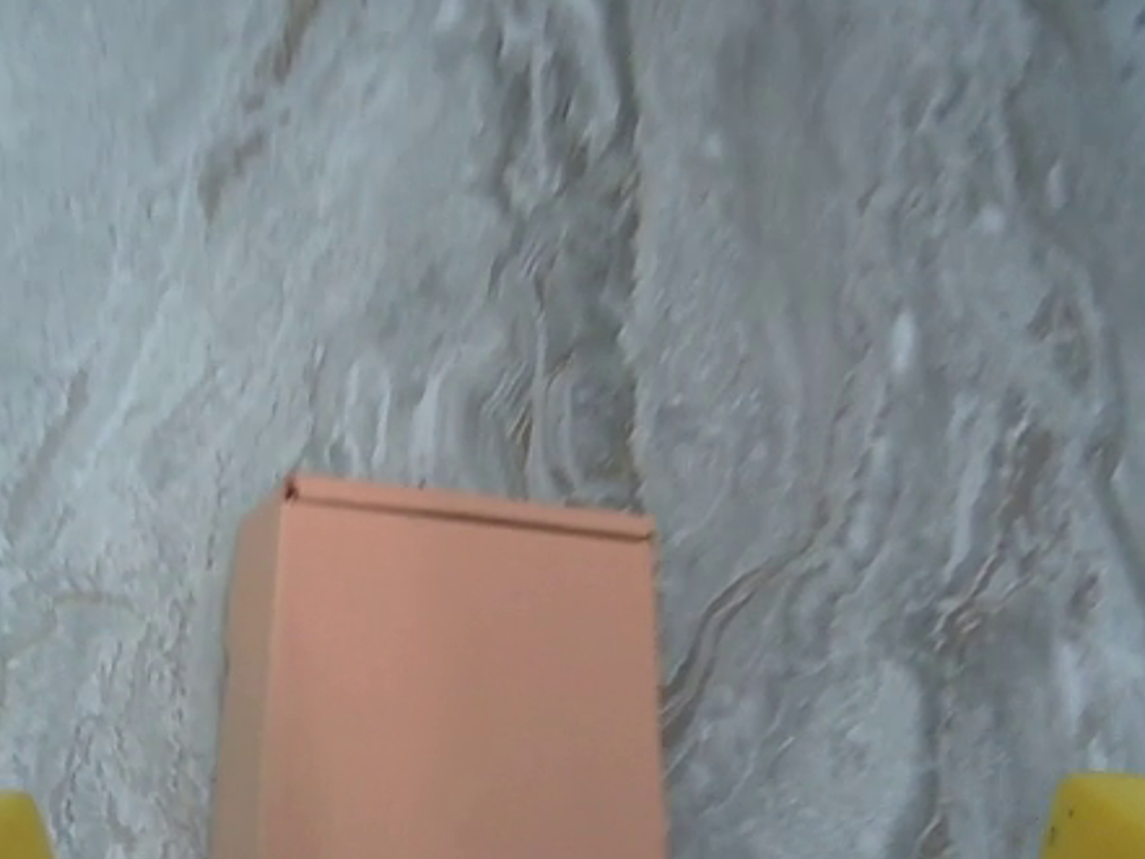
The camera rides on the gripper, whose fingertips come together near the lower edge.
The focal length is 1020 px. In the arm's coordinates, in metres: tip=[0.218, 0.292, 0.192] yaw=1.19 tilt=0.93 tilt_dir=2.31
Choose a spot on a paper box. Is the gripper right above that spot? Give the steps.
Paper box: pixel (442, 787)
Spot straight below the gripper: (163, 837)
Gap right in the image ≈ 0.045 m
Gap up in the image ≈ 0.009 m
Image right, in the arm's axes = (cos(yaw), sin(yaw)) = (cos(1.19), sin(1.19)) = (0.372, 0.928)
Image up, in the arm's axes = (-sin(yaw), cos(yaw)) = (-0.928, 0.372)
Move = gap right · image right + gap up · image up = 0.045 · (0.372, 0.928) + 0.009 · (-0.928, 0.372) = (0.008, 0.045) m
Goal = tip + move = (0.218, 0.292) + (0.008, 0.045) = (0.226, 0.337) m
Length of the move = √(0.008² + 0.045²) = 0.046 m
Lined up (within 0.02 m)? 0.046 ≥ 0.02, so no
